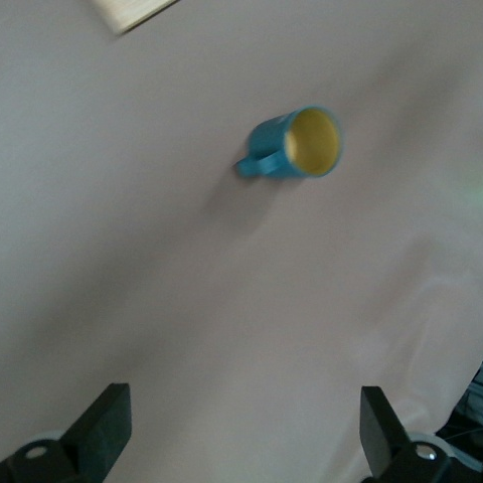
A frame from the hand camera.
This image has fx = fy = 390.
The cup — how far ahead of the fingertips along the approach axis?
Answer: 36.3 cm.
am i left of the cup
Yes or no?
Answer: Yes.
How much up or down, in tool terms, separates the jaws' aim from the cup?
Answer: Up: 16.3 cm.
